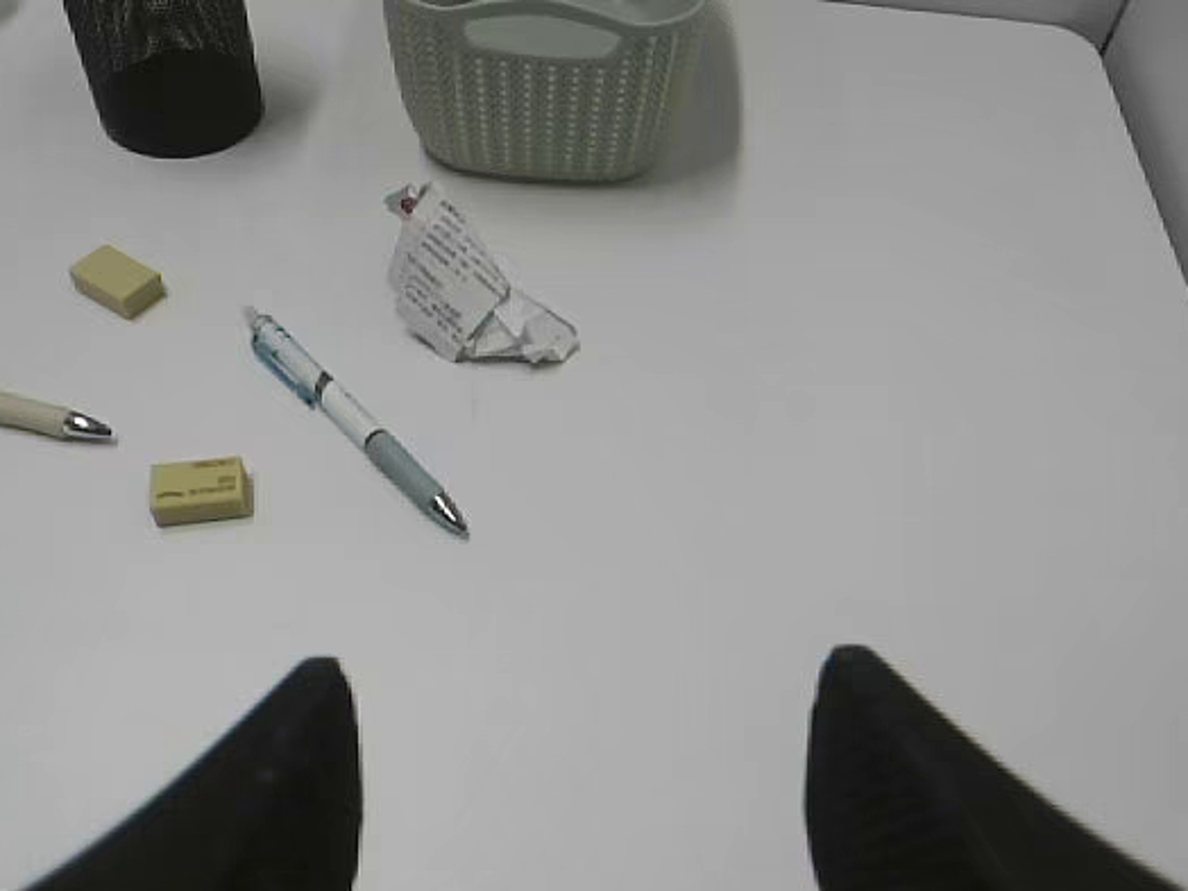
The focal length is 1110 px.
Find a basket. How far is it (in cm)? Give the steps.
Position in the image: (520, 89)
Edges: (402, 90), (683, 90)
Size in pixels = 683 - 402 = 281 px
True size ≈ 12.7 cm
Distance from the camera = focal length * true size / size in pixels = 1110 * 12.7 / 281 = 50.2 cm
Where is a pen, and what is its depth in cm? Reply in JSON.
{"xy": [273, 345], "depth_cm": 45.0}
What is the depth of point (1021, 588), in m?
0.409
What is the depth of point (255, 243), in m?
0.496
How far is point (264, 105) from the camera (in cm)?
55.2
